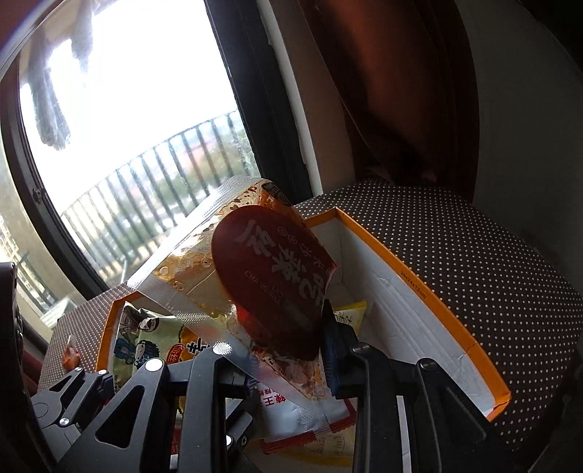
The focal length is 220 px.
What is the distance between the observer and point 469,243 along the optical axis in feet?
0.96

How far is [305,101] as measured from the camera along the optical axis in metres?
0.40

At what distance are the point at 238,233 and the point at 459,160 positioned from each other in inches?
20.73

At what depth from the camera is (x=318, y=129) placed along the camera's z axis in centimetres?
44.7

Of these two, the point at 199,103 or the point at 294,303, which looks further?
the point at 199,103

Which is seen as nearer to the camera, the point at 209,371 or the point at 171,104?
the point at 209,371

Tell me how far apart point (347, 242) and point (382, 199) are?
0.879 ft

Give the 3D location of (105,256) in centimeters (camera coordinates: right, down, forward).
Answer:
(-62.4, 2.0, 58.3)

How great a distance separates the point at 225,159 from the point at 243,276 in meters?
0.58

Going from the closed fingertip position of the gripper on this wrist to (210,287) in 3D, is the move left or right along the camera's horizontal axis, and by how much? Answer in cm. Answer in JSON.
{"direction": "left", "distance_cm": 2.9}

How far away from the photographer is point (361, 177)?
0.53m

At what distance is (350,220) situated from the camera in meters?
0.20

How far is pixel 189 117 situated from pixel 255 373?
612 millimetres

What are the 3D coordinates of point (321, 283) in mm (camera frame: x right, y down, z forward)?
(15, 16, 107)

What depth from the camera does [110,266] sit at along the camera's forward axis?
1.997 feet

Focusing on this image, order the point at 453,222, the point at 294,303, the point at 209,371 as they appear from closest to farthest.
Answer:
the point at 209,371, the point at 294,303, the point at 453,222

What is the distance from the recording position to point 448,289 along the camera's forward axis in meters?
0.24

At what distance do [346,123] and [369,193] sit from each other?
0.17 m

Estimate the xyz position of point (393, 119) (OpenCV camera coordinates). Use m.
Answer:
(0.197, -0.249, 0.343)

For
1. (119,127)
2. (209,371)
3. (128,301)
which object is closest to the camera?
(209,371)

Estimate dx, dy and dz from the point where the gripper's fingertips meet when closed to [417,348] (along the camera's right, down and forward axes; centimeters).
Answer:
(10.0, 4.1, 1.8)

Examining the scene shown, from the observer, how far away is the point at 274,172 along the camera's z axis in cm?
57.6

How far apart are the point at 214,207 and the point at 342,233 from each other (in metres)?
0.16

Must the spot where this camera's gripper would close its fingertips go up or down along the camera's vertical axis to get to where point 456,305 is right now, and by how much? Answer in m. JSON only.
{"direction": "down", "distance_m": 0.033}

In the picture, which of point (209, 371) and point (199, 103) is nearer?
point (209, 371)

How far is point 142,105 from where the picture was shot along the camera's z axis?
40.6 cm

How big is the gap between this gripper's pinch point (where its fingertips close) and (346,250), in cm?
12.9
